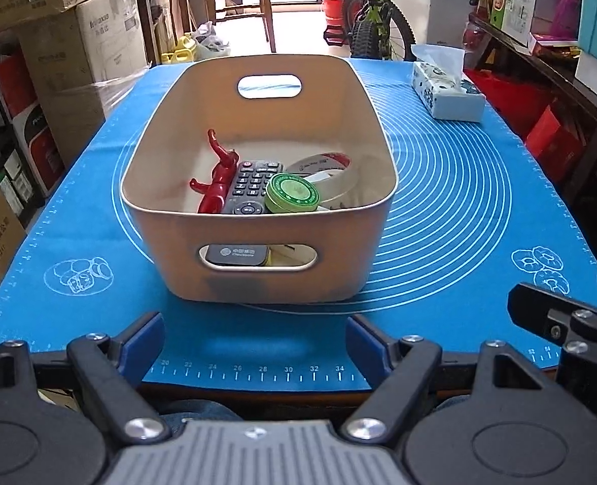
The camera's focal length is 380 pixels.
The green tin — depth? 335 millimetres
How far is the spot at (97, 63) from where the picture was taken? 913 millimetres
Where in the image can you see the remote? (251, 189)
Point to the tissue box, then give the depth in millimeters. (449, 93), 526 millimetres
